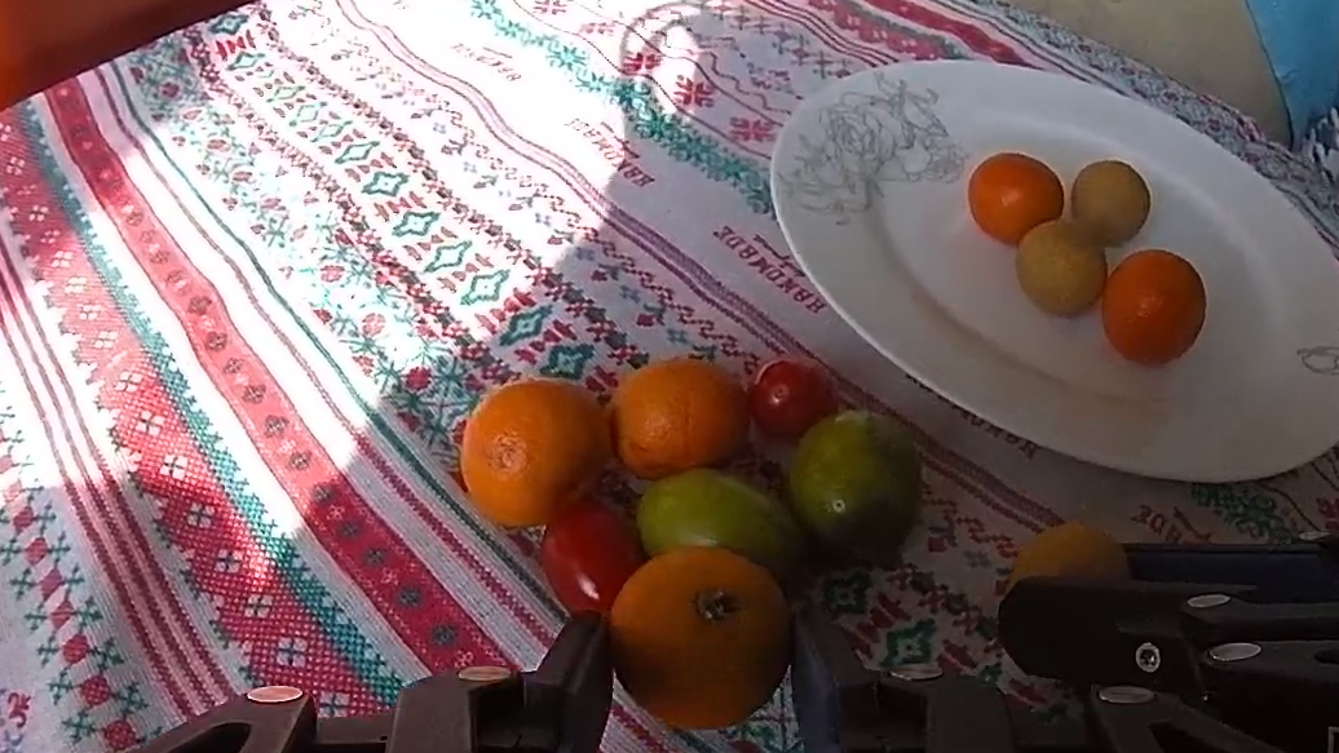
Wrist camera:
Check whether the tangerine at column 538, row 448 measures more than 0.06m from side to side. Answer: no
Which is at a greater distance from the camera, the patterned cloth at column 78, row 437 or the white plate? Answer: white plate
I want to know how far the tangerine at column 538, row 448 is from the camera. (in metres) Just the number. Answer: 0.189
